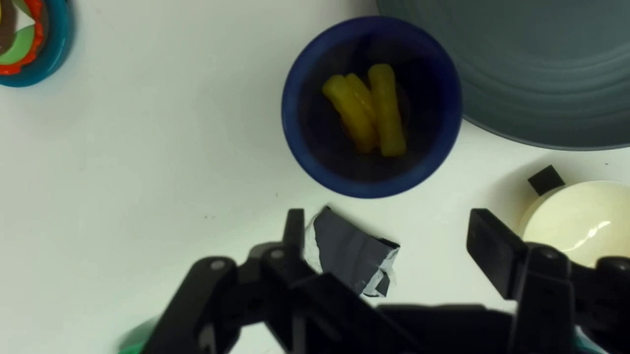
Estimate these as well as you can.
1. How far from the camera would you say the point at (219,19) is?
251 mm.
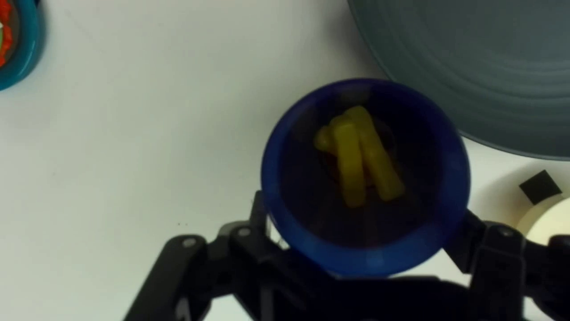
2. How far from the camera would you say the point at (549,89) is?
191 mm.
